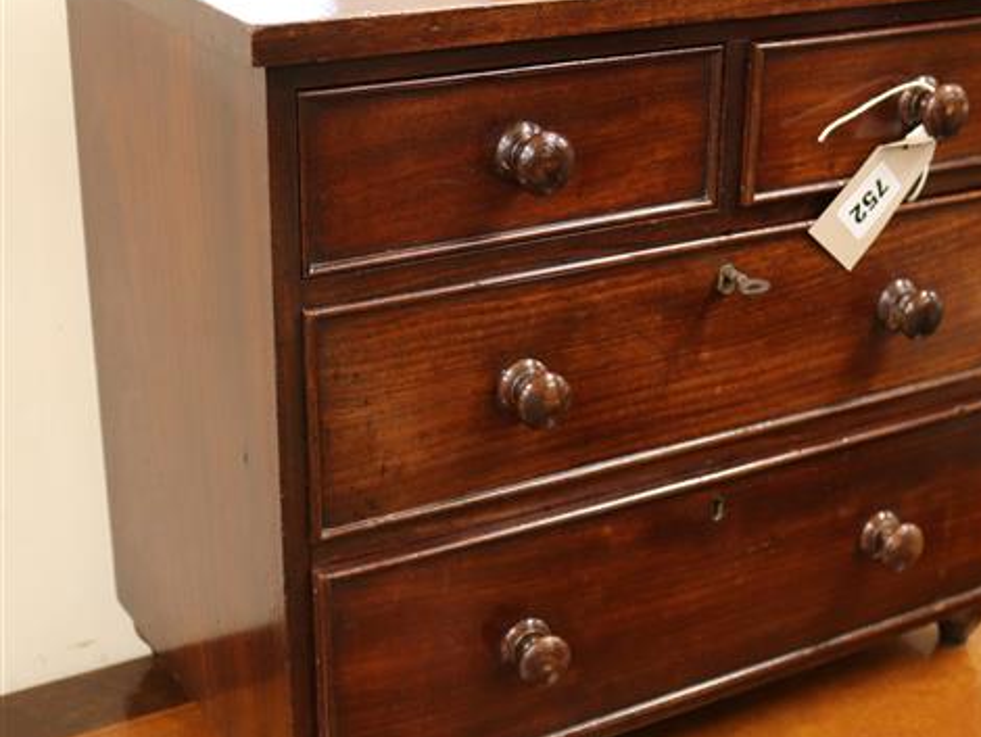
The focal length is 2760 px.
Depth reading at the bottom drawer at (650, 598) in feet?
Answer:
About 4.2 ft.
Taking depth into account, what's the distance between the paper auction tag at (873, 197) and the miniature chest of drawers at (549, 305) in feet?
Answer:
About 0.6 ft.
From where this photo was taken, how far away is the spot at pixel (656, 174) in feet?
Answer:
About 4.0 ft.
camera to the drawer front at (645, 353) distance pls
In feet, please.
Answer:
About 4.1 ft.
How distant is the spot at pixel (222, 452) from the bottom drawer at (650, 598) in feet?
Answer:
About 0.7 ft.
How far off is the white string on tag at (875, 101) from whoever took this picture in feet?
Answer:
About 4.1 ft.
Report the depth value at the spot at pixel (675, 53). In feet, please.
Answer:
About 3.9 ft.
